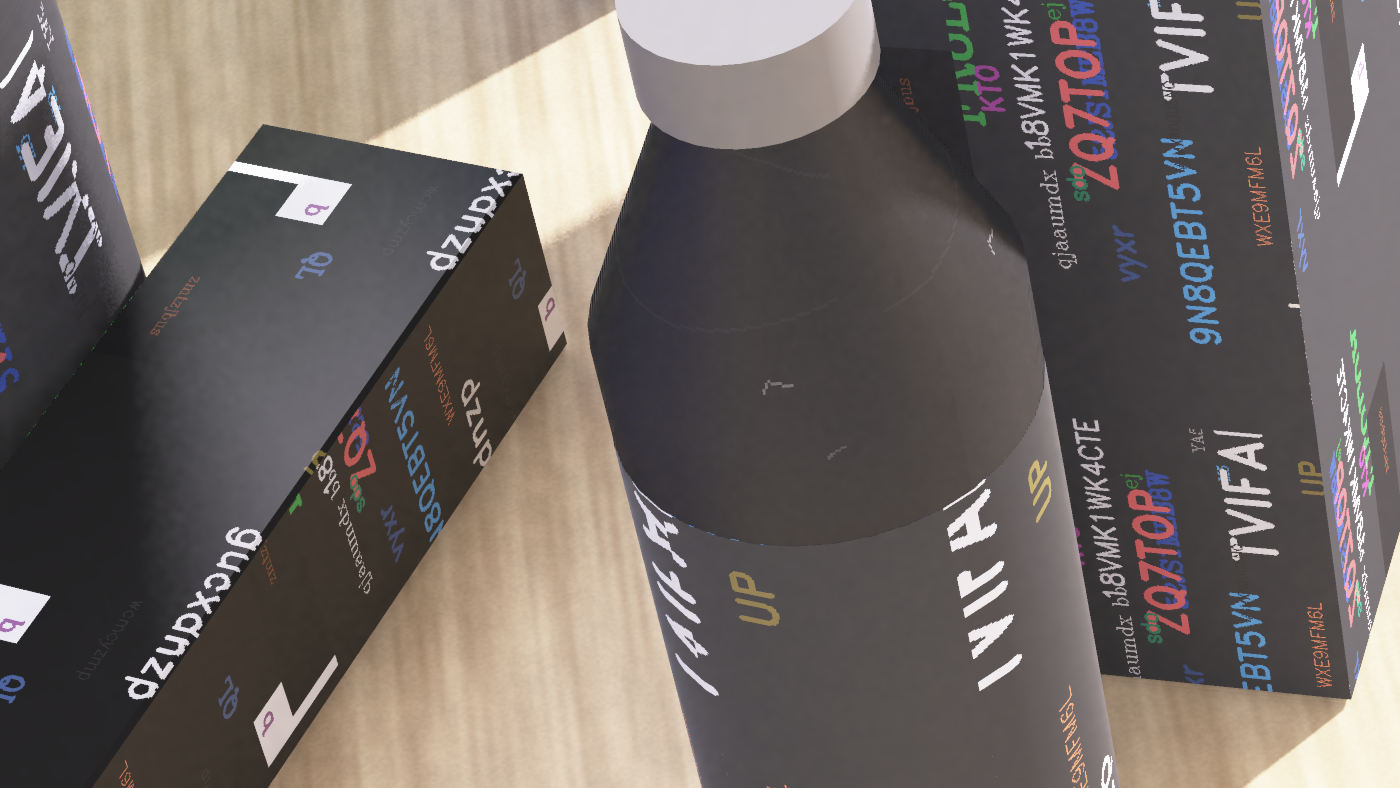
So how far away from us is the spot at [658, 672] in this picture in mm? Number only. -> 780
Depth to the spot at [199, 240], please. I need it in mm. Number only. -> 812
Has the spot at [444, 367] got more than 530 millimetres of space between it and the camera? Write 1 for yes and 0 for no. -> 1
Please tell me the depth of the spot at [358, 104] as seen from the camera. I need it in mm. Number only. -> 890
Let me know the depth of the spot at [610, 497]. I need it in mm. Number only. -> 809
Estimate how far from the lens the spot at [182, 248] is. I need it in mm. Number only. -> 811
